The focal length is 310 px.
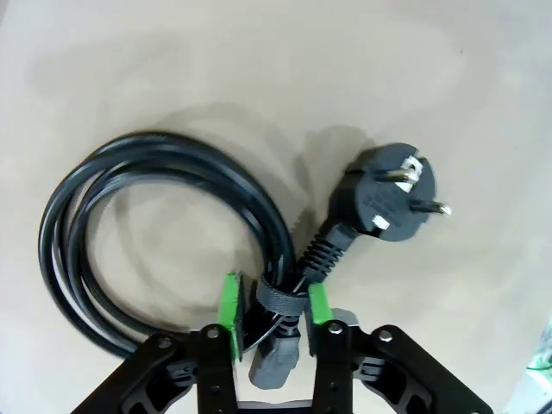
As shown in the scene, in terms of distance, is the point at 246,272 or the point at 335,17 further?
the point at 246,272

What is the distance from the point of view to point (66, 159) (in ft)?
0.424

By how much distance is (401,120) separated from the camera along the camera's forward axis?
5.28 inches

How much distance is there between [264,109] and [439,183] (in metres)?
0.095

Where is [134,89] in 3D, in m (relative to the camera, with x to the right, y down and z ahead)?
(-0.062, -0.055, 0.122)

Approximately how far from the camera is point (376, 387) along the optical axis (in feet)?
0.320

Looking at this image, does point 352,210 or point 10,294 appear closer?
point 352,210

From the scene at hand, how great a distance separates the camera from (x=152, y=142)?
12.1 centimetres

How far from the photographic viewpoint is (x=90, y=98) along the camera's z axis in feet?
0.397

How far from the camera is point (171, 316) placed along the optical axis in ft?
0.529

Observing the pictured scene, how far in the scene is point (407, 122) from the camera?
0.442ft

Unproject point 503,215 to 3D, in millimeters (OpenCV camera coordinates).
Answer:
(139, 1, 155)

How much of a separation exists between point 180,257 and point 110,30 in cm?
11.5

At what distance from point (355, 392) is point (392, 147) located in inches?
6.84

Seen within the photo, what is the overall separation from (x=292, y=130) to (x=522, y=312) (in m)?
0.231

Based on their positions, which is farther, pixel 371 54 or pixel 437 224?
pixel 437 224

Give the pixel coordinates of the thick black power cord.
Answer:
(165, 151)

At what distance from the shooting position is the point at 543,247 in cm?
16.7
